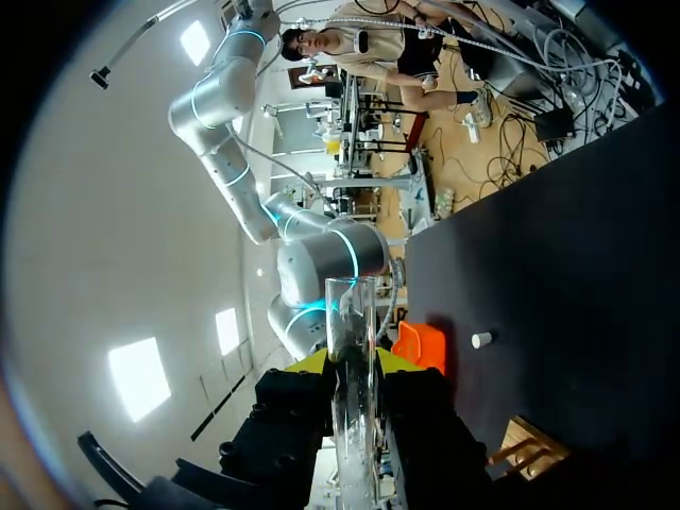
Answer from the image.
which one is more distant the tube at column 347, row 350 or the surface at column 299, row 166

The surface at column 299, row 166

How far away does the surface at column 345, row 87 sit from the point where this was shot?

220 cm

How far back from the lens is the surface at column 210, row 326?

240 cm

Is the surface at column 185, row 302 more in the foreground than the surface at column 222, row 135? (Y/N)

N

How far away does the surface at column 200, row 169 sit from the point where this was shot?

222 cm

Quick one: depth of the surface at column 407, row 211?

242 cm

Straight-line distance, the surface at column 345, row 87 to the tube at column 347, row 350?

312 cm

